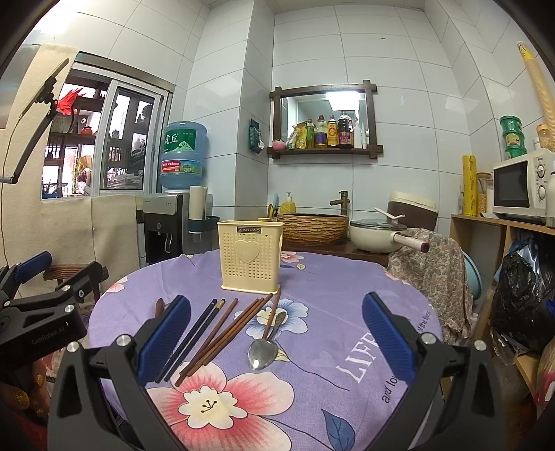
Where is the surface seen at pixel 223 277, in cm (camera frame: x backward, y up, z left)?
(-47.3, -9.7, 12.4)

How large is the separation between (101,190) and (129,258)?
42.2 centimetres

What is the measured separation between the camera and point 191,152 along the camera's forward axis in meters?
1.010

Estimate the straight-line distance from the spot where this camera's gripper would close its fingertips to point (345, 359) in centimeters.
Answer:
17.8

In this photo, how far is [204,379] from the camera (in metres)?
0.194

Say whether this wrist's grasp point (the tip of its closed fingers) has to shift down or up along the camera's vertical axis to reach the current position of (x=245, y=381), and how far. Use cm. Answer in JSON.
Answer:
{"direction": "down", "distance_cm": 12.8}

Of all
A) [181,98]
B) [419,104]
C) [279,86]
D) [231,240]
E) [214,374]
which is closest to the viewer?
[214,374]

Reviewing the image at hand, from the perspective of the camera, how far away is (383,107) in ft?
3.578

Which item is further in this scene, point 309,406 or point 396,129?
point 396,129

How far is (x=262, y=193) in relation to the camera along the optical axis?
1404mm

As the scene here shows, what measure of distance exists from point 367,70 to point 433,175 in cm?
86.4

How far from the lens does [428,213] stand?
0.896 m

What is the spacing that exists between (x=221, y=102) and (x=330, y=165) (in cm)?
80.9

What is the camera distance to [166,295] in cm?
40.6

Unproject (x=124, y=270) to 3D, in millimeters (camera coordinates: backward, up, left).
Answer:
(-966, -198, 865)

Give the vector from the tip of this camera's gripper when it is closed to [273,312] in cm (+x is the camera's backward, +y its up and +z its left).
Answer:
(-23.9, -10.3, 0.9)

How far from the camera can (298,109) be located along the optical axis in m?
1.329

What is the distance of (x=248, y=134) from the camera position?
46.21 inches

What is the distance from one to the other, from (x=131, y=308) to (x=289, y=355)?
1.008 feet

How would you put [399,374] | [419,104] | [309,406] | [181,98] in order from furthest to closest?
[181,98] > [419,104] > [309,406] > [399,374]

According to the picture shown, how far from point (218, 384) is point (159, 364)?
16.7cm

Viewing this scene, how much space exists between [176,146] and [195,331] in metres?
0.998

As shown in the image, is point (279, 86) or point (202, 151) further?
point (279, 86)

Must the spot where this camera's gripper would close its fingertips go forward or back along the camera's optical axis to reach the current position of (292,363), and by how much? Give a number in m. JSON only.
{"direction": "forward", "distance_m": 0.102}

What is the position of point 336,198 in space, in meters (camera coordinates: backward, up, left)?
(-1.307, 0.232, -0.379)

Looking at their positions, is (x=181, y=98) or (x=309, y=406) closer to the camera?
(x=309, y=406)

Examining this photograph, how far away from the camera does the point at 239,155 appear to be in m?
1.133
